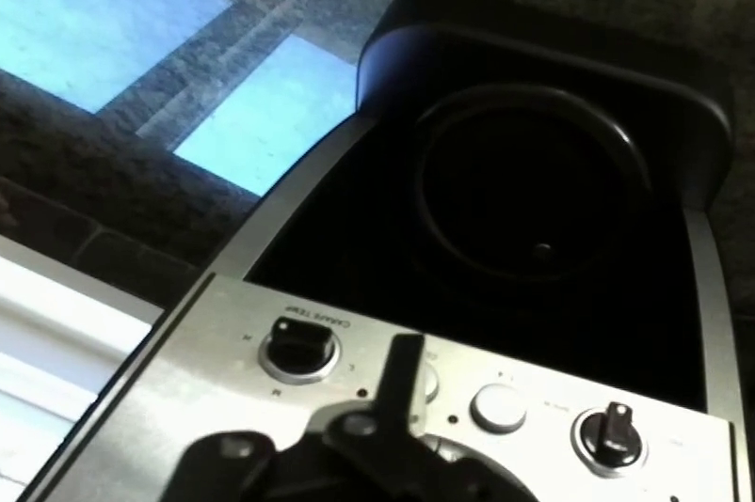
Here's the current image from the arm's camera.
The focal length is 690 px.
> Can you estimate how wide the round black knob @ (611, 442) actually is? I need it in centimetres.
1.4 centimetres
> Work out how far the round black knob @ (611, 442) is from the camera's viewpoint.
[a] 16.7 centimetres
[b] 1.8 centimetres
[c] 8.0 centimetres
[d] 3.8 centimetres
[a] 16.7 centimetres
